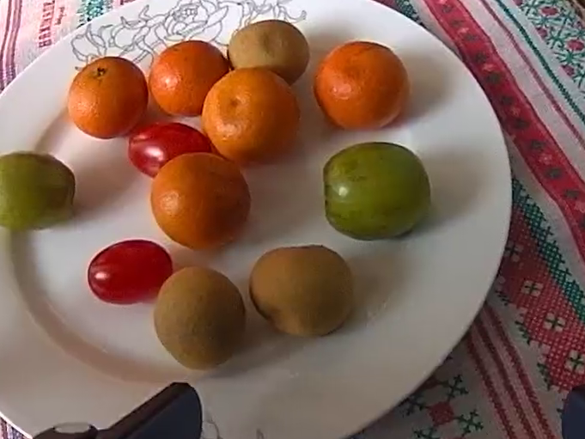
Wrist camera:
Would a 2 cm gap between the fingers be wide enough for the green fruit at (373, 182)? Return a boolean. -> False
In the image, should the white plate at (48, 353) move up or down to reach the green fruit at (373, 182)? -> Up.
Toward which side of the image, left or right, must the white plate at (48, 353) move to be horizontally centred? -> Right.
Going by the photo, to move the green fruit at (373, 182) to where the white plate at (48, 353) is, would you go right or left? -> Left.
